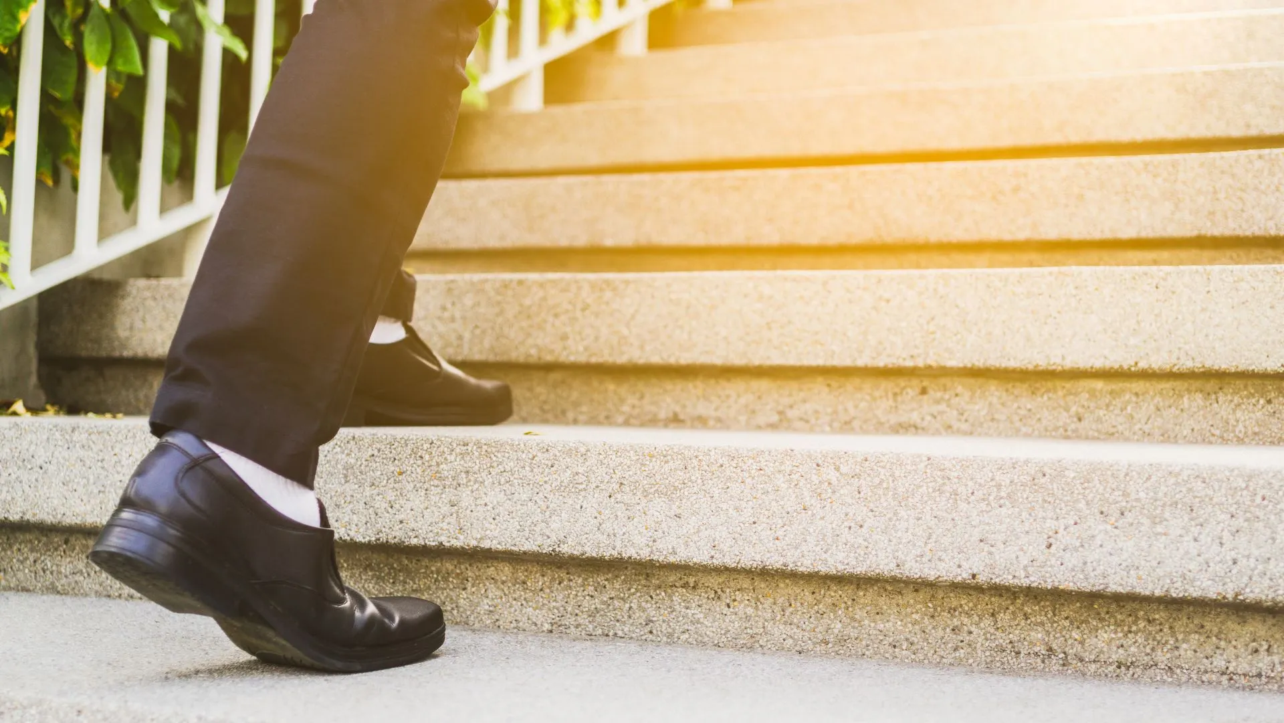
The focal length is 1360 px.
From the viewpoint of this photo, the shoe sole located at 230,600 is 103 cm away.
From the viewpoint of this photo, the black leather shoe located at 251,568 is 105 cm away.
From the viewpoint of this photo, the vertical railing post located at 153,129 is 178 cm away.
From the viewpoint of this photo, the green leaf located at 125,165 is 181 cm away.
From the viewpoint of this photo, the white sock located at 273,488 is 106 cm away.
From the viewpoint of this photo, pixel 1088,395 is 151 cm away.
